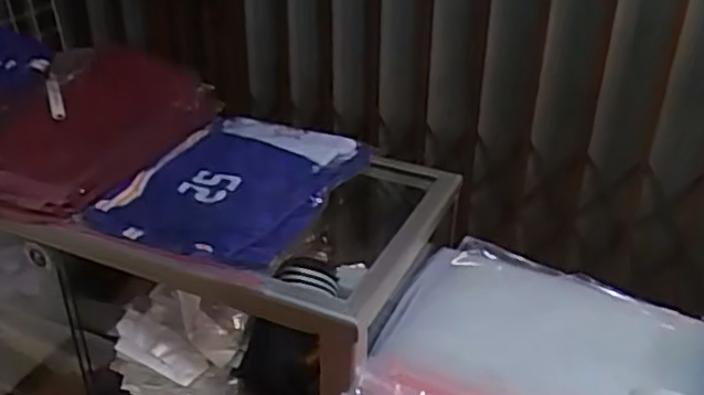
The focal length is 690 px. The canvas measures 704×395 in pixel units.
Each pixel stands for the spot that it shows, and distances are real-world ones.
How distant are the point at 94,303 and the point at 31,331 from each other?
0.617ft

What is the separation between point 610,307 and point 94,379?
0.829m

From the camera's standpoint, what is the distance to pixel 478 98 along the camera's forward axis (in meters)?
1.778

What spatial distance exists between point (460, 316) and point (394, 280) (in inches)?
4.39

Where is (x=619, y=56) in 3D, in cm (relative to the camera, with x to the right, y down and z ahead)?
(60.7, -31.9, 157.2)

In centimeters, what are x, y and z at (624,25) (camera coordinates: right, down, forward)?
(59.9, -37.8, 152.7)

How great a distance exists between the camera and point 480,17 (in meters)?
1.548

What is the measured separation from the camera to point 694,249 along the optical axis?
5.652ft

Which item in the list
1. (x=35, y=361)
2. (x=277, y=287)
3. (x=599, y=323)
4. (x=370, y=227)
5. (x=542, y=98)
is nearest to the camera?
(x=277, y=287)

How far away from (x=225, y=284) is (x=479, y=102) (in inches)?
44.83

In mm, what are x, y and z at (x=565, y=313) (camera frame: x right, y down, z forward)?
(273, 149, 886)

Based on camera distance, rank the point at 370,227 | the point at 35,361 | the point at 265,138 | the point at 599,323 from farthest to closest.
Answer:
1. the point at 370,227
2. the point at 35,361
3. the point at 265,138
4. the point at 599,323

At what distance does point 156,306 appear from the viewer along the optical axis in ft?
3.041

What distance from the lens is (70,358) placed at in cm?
120.3

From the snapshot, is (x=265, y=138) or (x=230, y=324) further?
(x=265, y=138)

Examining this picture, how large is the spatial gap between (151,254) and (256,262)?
124mm

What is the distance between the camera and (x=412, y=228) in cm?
89.0

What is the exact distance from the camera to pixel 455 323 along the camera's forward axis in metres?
0.879

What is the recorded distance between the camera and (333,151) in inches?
38.05

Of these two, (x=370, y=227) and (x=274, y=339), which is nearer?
(x=274, y=339)

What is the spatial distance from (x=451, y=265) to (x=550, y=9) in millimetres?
898

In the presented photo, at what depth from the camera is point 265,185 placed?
0.942m

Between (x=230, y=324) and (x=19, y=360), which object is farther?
(x=19, y=360)
